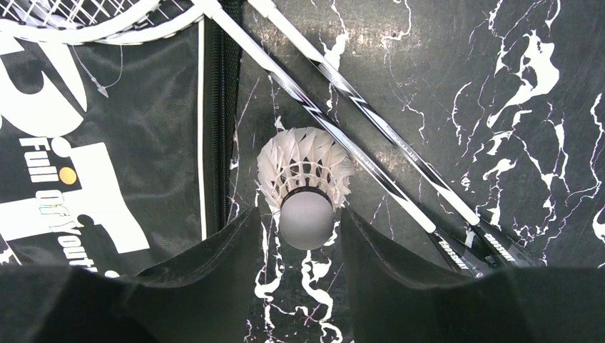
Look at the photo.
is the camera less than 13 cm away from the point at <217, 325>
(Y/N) Y.
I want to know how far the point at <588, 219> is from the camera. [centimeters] 22.2 cm.
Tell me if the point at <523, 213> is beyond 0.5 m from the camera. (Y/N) N.
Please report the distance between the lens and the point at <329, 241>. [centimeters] 23.5 cm.
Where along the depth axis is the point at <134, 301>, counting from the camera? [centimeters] 4.5 cm.
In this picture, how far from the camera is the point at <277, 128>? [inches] 8.1 in.
